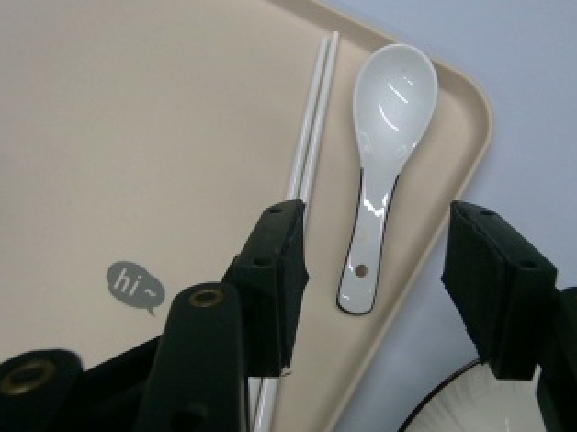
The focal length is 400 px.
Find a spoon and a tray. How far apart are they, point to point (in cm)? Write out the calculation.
Spoon: pixel (394, 94), depth ≈ 20.4 cm
Tray: pixel (129, 98), depth ≈ 21.9 cm
Difference in the image plane ≈ 14.4 cm
Depth difference = 21.9 − 20.4 = 1.5 cm
Total distance = √(difference in the image plane² + depth difference²) = √(14.4² + 1.5²) = 14.5 cm
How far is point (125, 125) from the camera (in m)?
0.215
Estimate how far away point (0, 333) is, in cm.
18.7
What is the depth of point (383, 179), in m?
0.196
